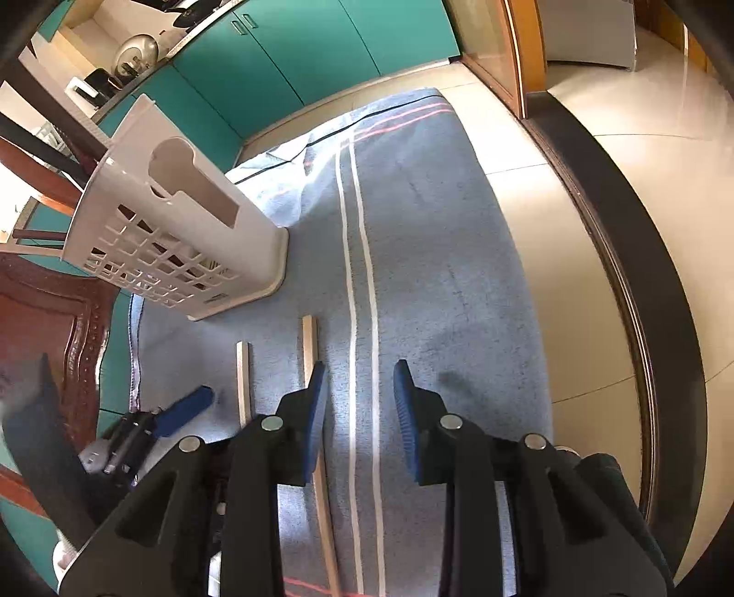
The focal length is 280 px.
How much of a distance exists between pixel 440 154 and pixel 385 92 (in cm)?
118.7

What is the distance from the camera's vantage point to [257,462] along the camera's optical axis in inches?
2.36

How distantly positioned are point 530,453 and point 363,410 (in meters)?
0.099

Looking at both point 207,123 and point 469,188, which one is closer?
point 469,188

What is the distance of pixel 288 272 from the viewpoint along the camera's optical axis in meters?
0.207

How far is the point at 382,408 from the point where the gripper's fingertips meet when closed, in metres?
0.026

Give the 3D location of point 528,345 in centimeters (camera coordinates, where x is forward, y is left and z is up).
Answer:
(11.7, -8.0, -2.2)

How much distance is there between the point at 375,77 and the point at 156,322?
138.6cm

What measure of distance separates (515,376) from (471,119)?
0.982 meters

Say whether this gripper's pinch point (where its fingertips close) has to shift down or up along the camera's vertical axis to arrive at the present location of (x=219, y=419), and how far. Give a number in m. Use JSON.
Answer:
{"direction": "down", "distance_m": 0.058}

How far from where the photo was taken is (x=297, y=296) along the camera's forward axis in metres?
0.195

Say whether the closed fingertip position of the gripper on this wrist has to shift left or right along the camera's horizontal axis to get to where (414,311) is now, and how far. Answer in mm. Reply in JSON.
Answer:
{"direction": "right", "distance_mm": 28}

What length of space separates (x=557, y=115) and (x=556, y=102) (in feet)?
0.337

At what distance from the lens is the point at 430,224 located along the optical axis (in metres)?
0.165

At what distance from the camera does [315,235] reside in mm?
206

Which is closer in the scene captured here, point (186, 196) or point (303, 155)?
point (186, 196)

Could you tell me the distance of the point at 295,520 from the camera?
0.134m

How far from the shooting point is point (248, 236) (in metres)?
0.178

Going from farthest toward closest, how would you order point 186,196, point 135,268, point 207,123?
point 207,123 > point 135,268 > point 186,196

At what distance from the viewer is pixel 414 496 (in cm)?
11.6

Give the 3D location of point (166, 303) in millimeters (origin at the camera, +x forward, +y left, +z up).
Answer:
(210, 175, -4)

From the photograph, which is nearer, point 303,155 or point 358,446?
point 358,446

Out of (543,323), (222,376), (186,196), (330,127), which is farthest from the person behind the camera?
(543,323)

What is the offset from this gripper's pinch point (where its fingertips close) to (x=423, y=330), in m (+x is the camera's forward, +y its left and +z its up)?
(0.016, -0.031, 0.020)

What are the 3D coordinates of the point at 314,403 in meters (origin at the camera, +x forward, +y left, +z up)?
(0.092, 0.016, -0.036)

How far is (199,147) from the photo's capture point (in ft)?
3.292

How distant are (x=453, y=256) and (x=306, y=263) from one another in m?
0.104
